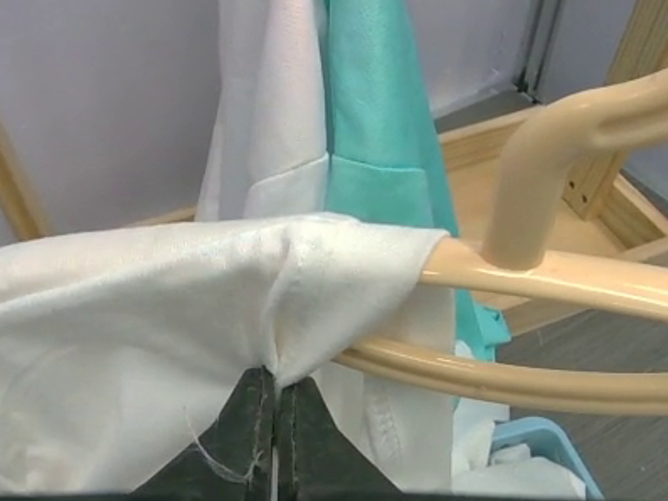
Question: Please verify whether the lens is less than 10 inches from point 475,258. (Y/N)
Answer: Y

Question: Is it point 502,244 or point 84,217 that's farther from the camera?
Answer: point 84,217

Question: What's the distance from my viewpoint to point 391,310? Report lengths in inches.
Answer: 5

Question: Which sits further from the lens, point 278,47 or point 7,81?
Answer: point 7,81

Question: Roughly how far is point 391,310 from point 7,81 in the actual scene? Report lengths in inches.
Answer: 22

Question: Along the viewing direction, how far away is point 34,330? Report lengths in inches.
Answer: 5

